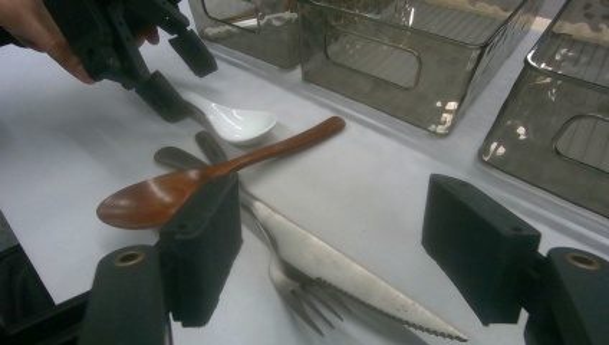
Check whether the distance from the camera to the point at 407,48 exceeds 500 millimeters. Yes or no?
No

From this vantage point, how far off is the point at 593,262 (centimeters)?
About 6.3 centimeters

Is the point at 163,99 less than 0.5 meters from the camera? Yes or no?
Yes

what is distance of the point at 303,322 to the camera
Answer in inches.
About 6.3 inches

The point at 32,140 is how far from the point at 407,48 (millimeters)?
About 315 millimeters

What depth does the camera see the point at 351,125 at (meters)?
About 0.263 meters

